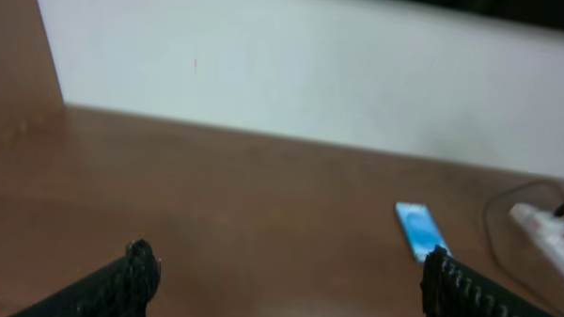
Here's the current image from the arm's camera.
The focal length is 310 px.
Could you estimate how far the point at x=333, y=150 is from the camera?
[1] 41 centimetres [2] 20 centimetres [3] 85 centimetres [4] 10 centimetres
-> [3] 85 centimetres
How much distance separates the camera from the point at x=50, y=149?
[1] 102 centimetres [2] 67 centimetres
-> [2] 67 centimetres
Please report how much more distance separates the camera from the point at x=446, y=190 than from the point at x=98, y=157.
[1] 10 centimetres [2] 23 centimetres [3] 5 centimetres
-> [1] 10 centimetres
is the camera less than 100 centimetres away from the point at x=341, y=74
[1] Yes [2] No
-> [1] Yes
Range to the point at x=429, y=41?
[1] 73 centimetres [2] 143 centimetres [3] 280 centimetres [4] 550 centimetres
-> [1] 73 centimetres
